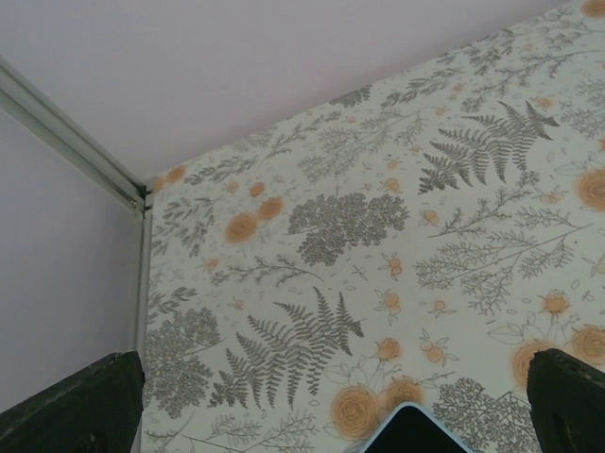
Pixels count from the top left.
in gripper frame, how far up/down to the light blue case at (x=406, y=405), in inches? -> Down 7.1 inches
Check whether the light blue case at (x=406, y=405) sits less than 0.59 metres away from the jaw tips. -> Yes
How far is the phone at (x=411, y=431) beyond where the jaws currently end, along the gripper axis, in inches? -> 5.3 inches
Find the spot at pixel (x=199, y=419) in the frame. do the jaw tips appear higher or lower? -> Higher
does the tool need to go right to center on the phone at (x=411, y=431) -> Yes
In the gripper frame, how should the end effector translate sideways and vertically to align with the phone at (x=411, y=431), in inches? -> Right 2.3 inches, down 7.5 inches
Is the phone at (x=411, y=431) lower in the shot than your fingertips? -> Yes
